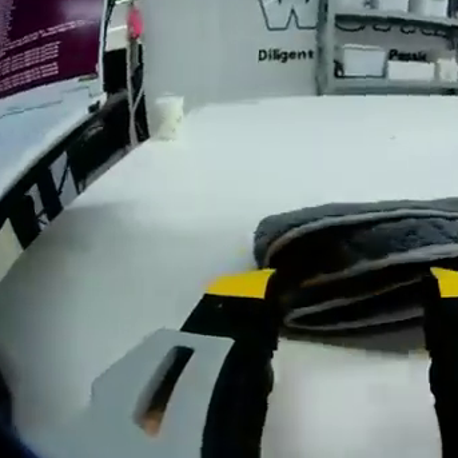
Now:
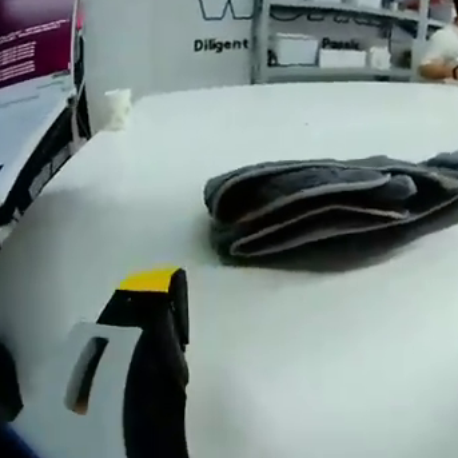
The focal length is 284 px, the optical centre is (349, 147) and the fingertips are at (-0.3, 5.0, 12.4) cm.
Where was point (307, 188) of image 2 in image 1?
[405, 251]
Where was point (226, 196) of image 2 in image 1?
[289, 248]
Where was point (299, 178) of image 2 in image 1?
[393, 234]
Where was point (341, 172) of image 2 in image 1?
[448, 226]
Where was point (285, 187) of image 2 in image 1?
[373, 247]
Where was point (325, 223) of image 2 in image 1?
[422, 295]
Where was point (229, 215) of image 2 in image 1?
[290, 274]
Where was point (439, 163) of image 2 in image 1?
out of view
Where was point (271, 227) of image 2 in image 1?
[349, 298]
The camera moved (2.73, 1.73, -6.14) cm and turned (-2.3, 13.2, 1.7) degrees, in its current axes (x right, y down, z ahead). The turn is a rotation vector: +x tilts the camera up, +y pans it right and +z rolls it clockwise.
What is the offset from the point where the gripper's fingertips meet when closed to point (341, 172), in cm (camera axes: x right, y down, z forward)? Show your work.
Match in image 1: (448, 226)
Lens distortion: too large to triangulate
Depth ~ 21.6 cm
Right of the camera = (x - centre x) * depth / focal length = (341 - 349) * 21.6 / 284 = -0.6 cm
Down from the camera = (y - centre y) * depth / focal length = (172 - 147) * 21.6 / 284 = 1.9 cm
From the fingertips = (right, down, depth) - fingertips = (-0.6, 1.9, 21.6) - (-0.3, 5.0, 12.4) = (-0.3, -3.1, 9.2) cm
If I closed now, would that point be between the fingertips? no
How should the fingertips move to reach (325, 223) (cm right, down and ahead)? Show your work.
Match in image 1: (422, 295)
Lens distortion: too large to triangulate
Depth ~ 20.4 cm
Right of the camera ~ -1.8 cm
Down from the camera ~ 5.6 cm
From the fingertips = (right, down, depth) - fingertips = (-1.8, 5.6, 20.4) - (-0.3, 5.0, 12.4) = (-1.5, 0.6, 8.0) cm
If I closed now, would that point be between the fingertips? no
